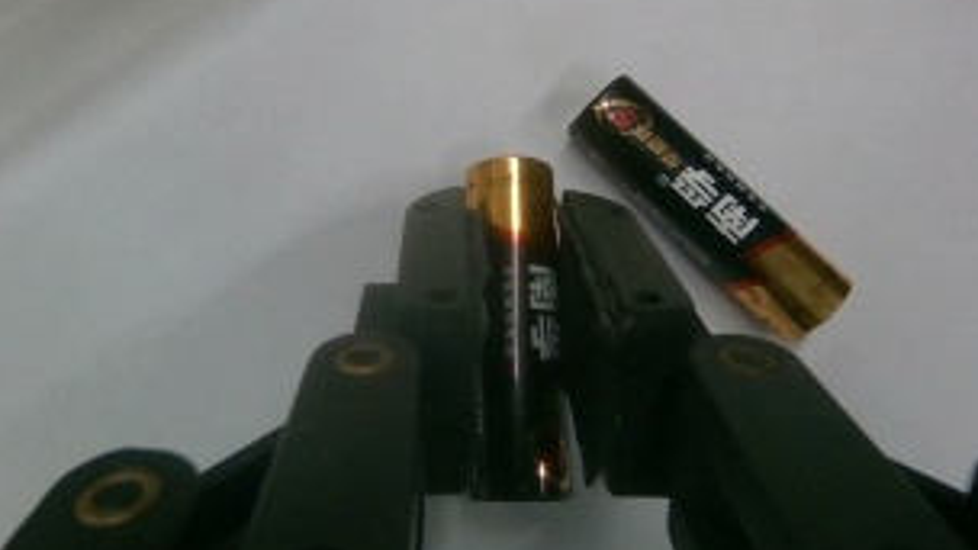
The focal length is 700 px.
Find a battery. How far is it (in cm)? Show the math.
Position in the image: (683, 184)
Edge pixels: (593, 104), (826, 321)
Size in pixels = √((826 - 593)² + (321 - 104)²) = 318 px
Actual size ≈ 5.0 cm
Depth = focal length · actual size / size in pixels = 700 · 5.0 / 318 = 11.0 cm
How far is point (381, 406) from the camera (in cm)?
6.3
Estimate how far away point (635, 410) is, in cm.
7.5
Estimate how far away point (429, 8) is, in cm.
13.1
